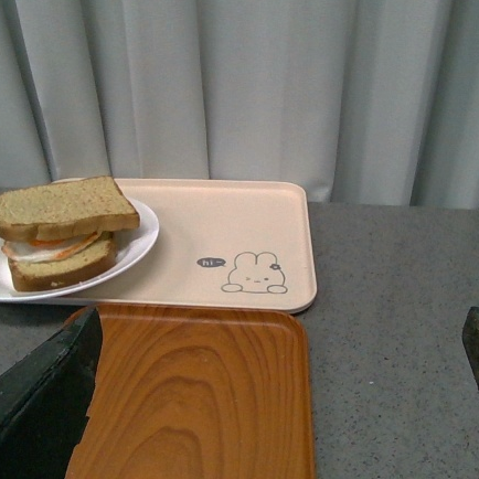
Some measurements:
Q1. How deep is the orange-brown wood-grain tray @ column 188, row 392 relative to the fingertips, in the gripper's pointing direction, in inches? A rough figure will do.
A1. 6

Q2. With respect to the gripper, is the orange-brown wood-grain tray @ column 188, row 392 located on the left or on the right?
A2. left

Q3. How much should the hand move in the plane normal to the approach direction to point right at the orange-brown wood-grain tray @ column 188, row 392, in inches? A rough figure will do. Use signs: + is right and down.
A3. (-2, 9)

